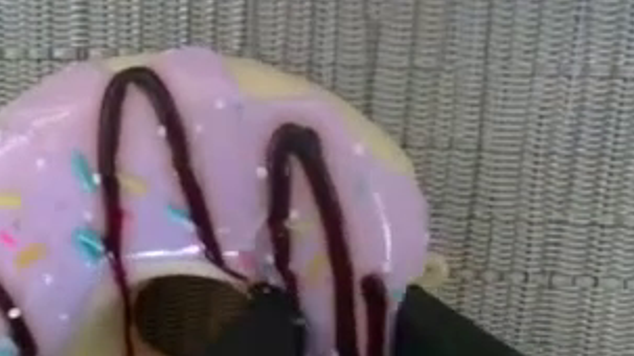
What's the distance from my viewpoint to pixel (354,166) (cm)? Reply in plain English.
The estimated depth of pixel (354,166) from the camera is 9.2 centimeters.

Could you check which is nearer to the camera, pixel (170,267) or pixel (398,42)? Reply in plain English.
When pixel (170,267) and pixel (398,42) are compared by distance to the camera, the closer is pixel (170,267).

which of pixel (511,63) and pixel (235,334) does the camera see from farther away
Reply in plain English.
Ranking pixel (511,63) and pixel (235,334) by depth, the farther comes out as pixel (511,63).

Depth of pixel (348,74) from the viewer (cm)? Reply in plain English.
The scene depth at pixel (348,74) is 11.7 centimeters.

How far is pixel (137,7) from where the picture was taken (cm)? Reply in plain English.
The depth of pixel (137,7) is 11.5 centimeters.

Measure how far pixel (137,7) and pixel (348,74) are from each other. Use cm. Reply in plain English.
The actual distance between pixel (137,7) and pixel (348,74) is close to 3.8 centimeters.

